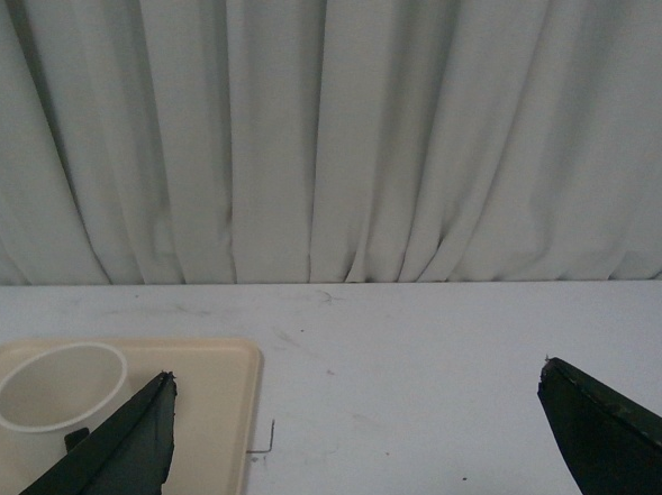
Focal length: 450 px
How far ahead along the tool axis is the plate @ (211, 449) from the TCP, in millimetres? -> 184 mm
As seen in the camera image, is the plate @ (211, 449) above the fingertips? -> no
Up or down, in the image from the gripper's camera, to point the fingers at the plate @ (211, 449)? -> down
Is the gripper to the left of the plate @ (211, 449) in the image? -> no
